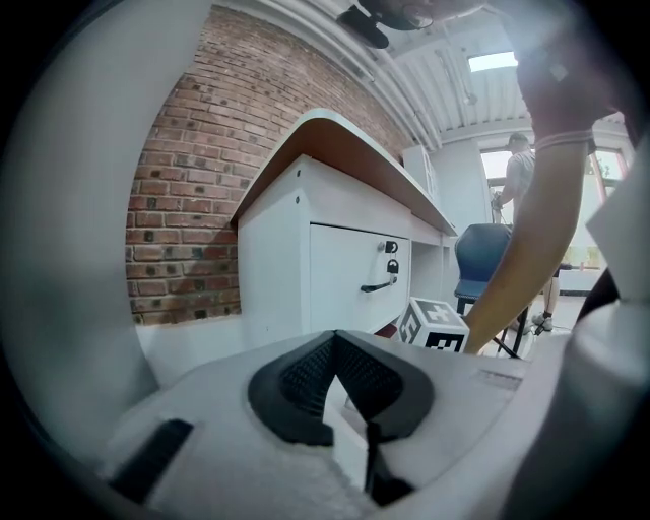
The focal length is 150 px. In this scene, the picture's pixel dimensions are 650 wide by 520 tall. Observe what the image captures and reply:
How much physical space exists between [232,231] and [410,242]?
64.1 cm

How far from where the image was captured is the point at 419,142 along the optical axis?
202.1 cm

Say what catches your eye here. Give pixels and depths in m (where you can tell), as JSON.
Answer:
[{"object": "white desk", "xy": [275, 265], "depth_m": 0.221}, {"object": "brown-edged tabletop", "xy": [345, 143], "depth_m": 0.139}, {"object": "red-brown brick wall", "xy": [184, 204]}]

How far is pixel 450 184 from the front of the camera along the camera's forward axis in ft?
6.80

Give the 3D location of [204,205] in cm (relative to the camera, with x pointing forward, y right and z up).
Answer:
(48.1, -47.6, 20.3)

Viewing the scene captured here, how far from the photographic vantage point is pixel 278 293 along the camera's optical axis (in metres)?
0.21

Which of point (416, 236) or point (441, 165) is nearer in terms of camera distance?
point (416, 236)

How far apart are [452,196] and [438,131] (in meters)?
1.27

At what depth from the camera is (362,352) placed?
81 mm

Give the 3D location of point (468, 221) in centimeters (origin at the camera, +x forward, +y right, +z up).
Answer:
(193.3, 225.7, 58.9)

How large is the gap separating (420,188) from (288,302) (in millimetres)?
300

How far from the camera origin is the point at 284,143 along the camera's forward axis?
136 millimetres

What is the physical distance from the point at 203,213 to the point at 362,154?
0.61 m

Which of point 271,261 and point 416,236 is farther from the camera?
point 416,236

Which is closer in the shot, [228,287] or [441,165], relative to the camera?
[228,287]

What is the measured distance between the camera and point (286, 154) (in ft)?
0.52

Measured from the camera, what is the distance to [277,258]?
21.3cm

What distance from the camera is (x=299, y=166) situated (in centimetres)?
16.2
